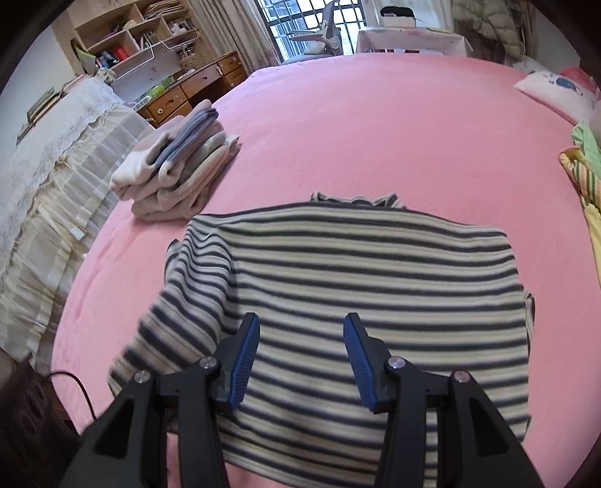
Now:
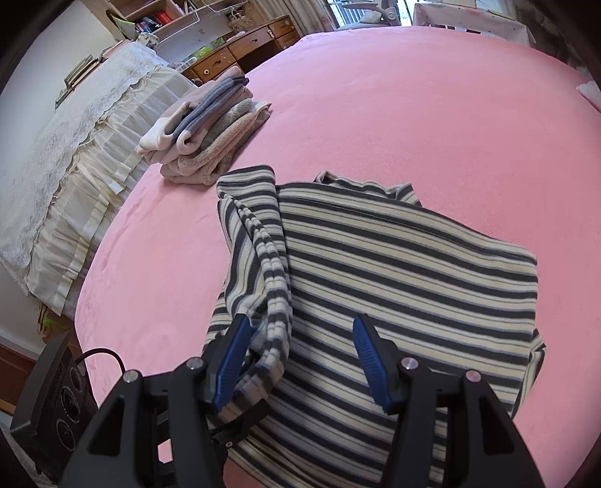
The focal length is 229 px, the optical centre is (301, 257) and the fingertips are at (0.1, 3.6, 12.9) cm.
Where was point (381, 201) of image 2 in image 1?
[372, 209]
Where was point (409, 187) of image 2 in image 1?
[394, 196]
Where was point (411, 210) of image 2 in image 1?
[399, 212]
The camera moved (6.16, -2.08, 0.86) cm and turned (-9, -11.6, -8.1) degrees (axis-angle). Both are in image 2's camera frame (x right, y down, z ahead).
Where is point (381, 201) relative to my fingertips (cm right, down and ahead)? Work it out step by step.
In image 1: (372, 209)
Lens distortion: small
Corrected for the turn = (372, 209) rotated by (9, 11.6, 8.1) degrees = (442, 179)
Parallax in x = 442 - 381 = 61 px
Pixels from centre = 442 - 301 = 141 px
Depth = (focal length * move right - pixels from centre * move ahead) / parallax = (229 * 6.16 - 141 * 0.86) / 61 = (1410.64 - 121.26) / 61 = 1289.38 / 61 = 21.1 cm
Right of the camera ~ 7.9 cm
Down from the camera ~ -5.5 cm
From the fingertips = (right, down, depth) - fingertips = (7.9, -5.5, 21.1) - (0.1, 3.6, 12.9) = (7.8, -9.1, 8.2) cm
Would the fingertips close on that exact spot? no
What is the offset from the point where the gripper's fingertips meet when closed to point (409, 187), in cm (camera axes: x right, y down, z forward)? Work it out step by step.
In image 1: (394, 196)
Lens distortion: noticeable, but triangulation still works here
Corrected for the turn = (394, 196) rotated by (9, 11.6, 8.1) degrees = (474, 165)
Parallax in x = 474 - 409 = 65 px
Pixels from centre = 474 - 301 = 173 px
Depth = (focal length * move right - pixels from centre * move ahead) / parallax = (229 * 6.16 - 173 * 0.86) / 65 = (1410.64 - 148.78) / 65 = 1261.86 / 65 = 19.4 cm
Right of the camera ~ 10.3 cm
Down from the camera ~ -6.7 cm
From the fingertips = (right, down, depth) - fingertips = (10.3, -6.7, 19.4) - (0.1, 3.6, 12.9) = (10.2, -10.3, 6.5) cm
Would the fingertips close on that exact spot? no
